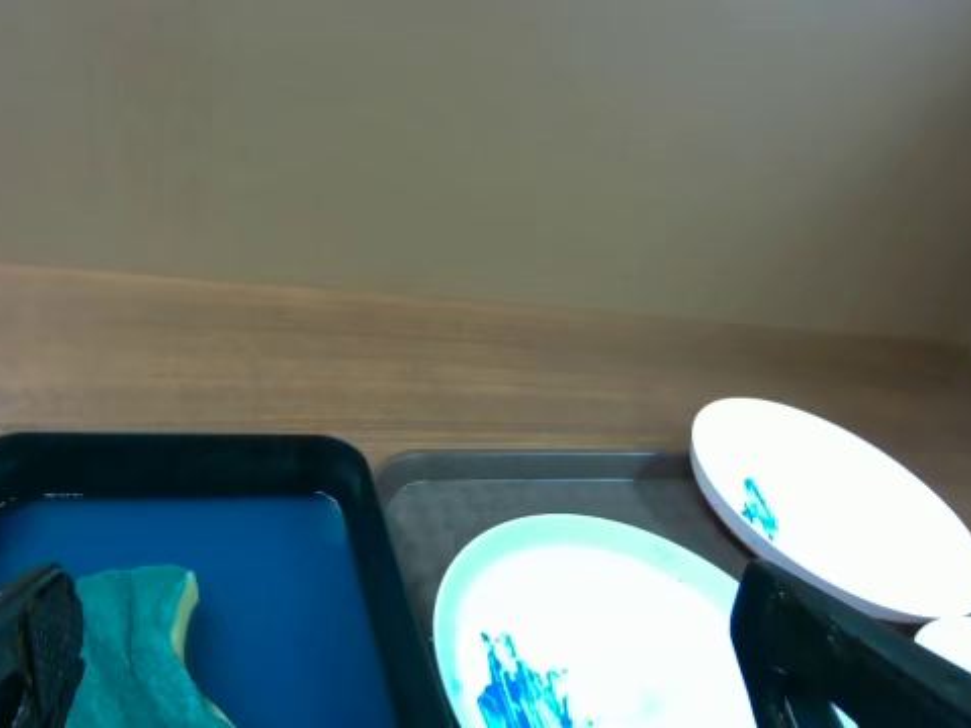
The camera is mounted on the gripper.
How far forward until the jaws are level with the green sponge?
Around 0.08 meters
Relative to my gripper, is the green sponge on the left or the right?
Left
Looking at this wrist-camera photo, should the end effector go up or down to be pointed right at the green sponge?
Down
